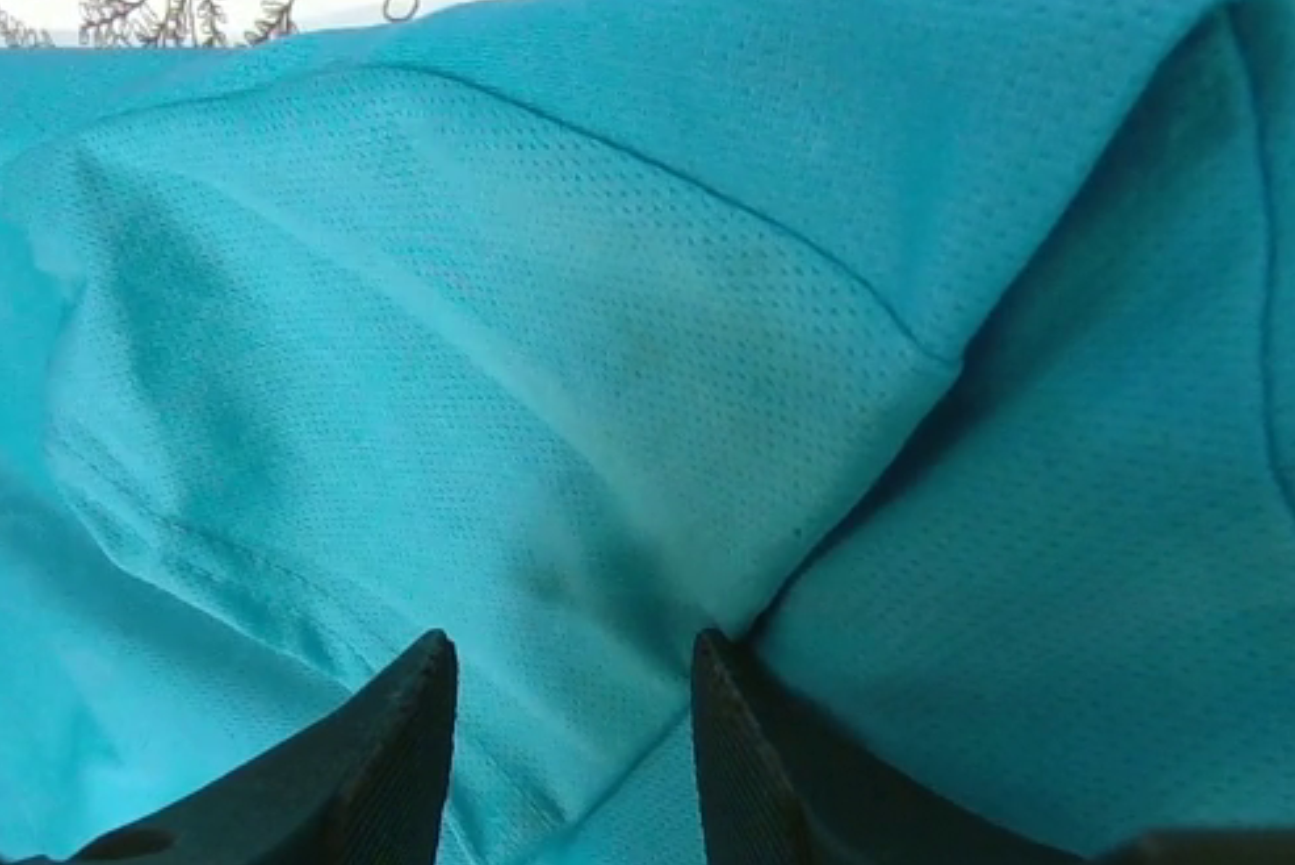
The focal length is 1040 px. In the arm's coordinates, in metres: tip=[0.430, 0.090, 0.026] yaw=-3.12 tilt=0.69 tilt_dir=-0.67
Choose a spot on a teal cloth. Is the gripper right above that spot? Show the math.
Teal cloth: pixel (847, 308)
Where the gripper would land: (589, 636)
Offset right in the image ≈ 0.034 m
Offset up in the image ≈ 0.055 m
Image right, in the arm's axes = (cos(yaw), sin(yaw)) = (cos(-3.12), sin(-3.12)) = (-1.000, -0.022)
Image up, in the arm's axes = (-sin(yaw), cos(yaw)) = (0.022, -1.000)
Move = offset right × image right + offset up × image up = 0.034 × (-1.000, -0.022) + 0.055 × (0.022, -1.000) = (-0.033, -0.056) m
Goal = tip + move = (0.430, 0.090) + (-0.033, -0.056) = (0.397, 0.034) m
Distance to move = √((-0.033)² + (-0.056)²) = 0.065 m
Lined up (within 0.02 m)? 0.065 ≥ 0.02, so no
